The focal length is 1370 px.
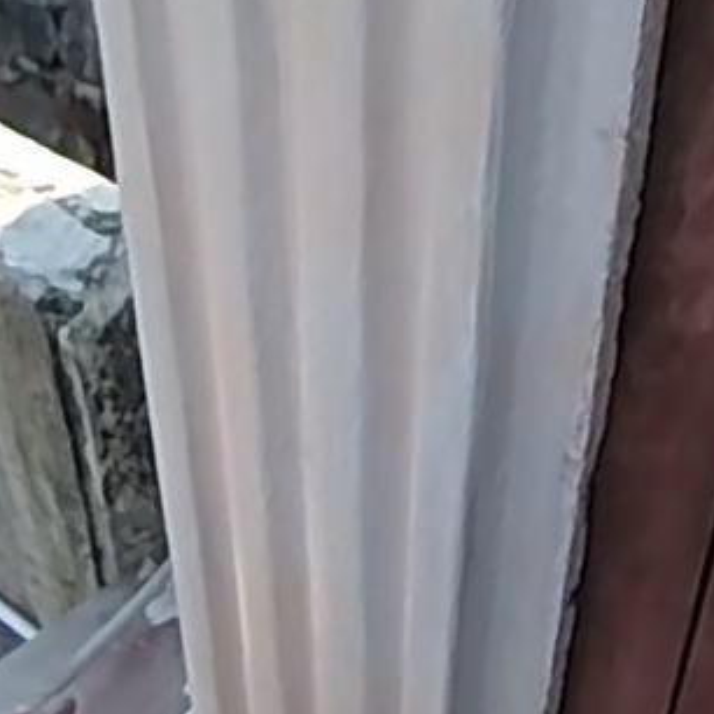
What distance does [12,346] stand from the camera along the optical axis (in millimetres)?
1501

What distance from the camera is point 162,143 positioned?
1.625ft

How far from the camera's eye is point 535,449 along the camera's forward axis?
0.46m

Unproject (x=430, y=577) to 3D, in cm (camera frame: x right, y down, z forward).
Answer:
(2.7, 8.1, 49.9)

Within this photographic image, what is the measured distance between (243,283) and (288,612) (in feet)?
0.55

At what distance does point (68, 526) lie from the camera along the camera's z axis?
1627 mm

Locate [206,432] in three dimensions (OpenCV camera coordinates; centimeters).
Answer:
(-6.3, 3.2, 57.1)

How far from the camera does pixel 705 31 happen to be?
0.37 m

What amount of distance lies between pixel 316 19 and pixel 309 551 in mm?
222

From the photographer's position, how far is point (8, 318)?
147.7 cm

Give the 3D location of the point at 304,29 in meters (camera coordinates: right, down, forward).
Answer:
(-0.016, -0.096, 0.424)

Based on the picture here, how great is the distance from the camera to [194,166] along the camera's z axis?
0.49m

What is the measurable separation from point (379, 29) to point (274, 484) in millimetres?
209

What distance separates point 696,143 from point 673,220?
24mm

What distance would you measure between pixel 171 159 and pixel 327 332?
0.277ft

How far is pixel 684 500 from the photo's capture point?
1.457 ft

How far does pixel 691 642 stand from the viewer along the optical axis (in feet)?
1.54
